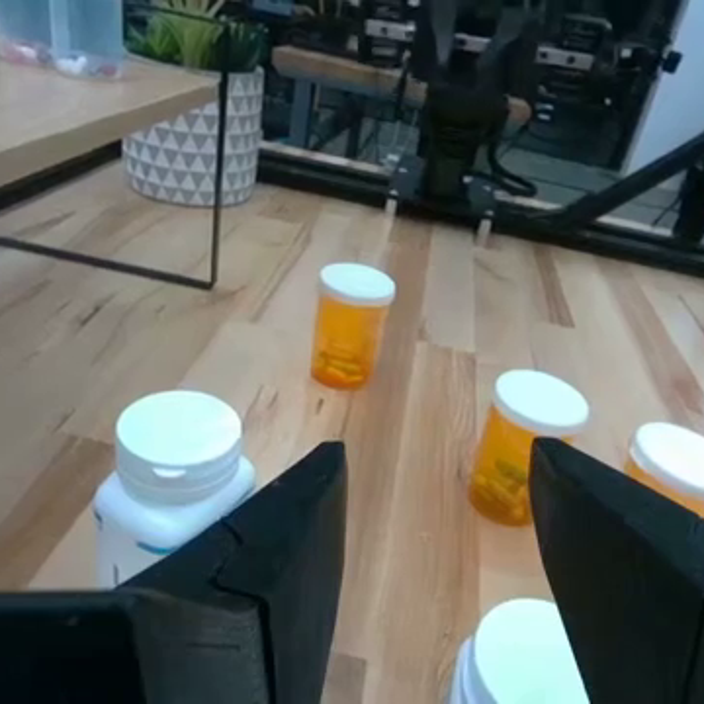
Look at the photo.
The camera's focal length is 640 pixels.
gripper aperture needed for the orange white-capped bottle near 358,290? Answer in a sentence.
Answer:
The orange white-capped bottle near 358,290 is approximately 0.039m in width.
Not the pixel distance, the real one: how far is the potted plant near 167,149 from the orange white-capped bottle near 358,290? Answer in a sentence.
Answer:
The segment joining the potted plant near 167,149 and the orange white-capped bottle near 358,290 has a length of 0.326m.
What's the overall length of the orange white-capped bottle near 358,290? Answer in a sentence.
Answer:
Tip to tip, the orange white-capped bottle near 358,290 measures about 0.076m.
Which is further into the scene, the potted plant near 167,149 or the white bottle near 180,482? Answer in a sentence.
Answer:
Between the potted plant near 167,149 and the white bottle near 180,482, the one lying at greater depth is the potted plant.
Tell me the distance from the viewpoint to the orange white-capped bottle near 358,290. Answer in a sentence.
Answer:
The camera sees the orange white-capped bottle near 358,290 at a depth of 0.363m.
